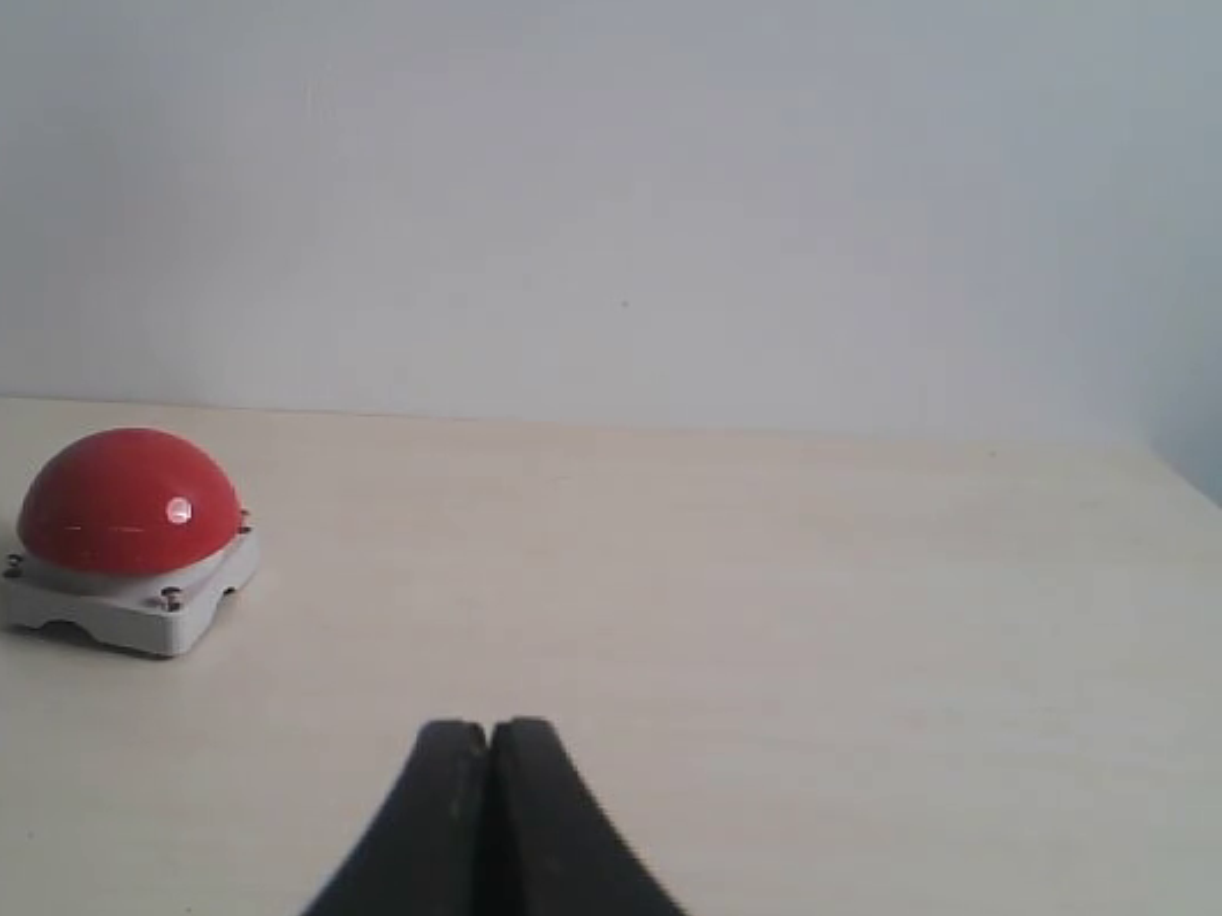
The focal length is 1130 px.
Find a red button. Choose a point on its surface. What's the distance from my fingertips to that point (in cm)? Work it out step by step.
Where the fingertips would meet: pixel (495, 806), depth ≈ 12.0 cm
Red button: pixel (125, 502), depth ≈ 45.6 cm
Forward = object depth - fingertip depth = 45.6 - 12.0 = 33.6 cm
Right of the fingertips ≈ -14.4 cm
Down from the fingertips ≈ -2.8 cm
Total distance = √(forward² + right² + down²) = √(33.6² + (-14.4)² + (-2.8)²) = 36.7 cm
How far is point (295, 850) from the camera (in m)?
0.379
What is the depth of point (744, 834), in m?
0.398
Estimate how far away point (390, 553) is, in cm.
55.3
